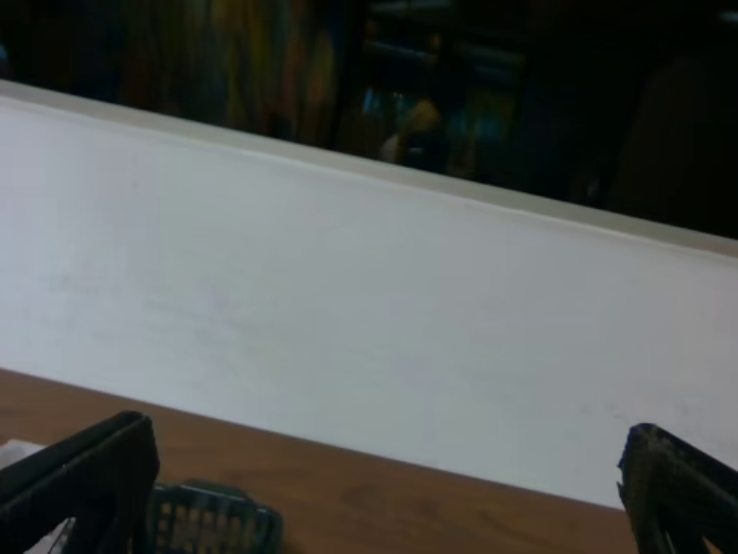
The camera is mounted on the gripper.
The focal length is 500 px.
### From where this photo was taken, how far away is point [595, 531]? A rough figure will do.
About 0.61 m.

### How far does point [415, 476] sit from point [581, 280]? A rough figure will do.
About 0.32 m apart.

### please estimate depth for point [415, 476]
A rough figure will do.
Maybe 0.64 m.

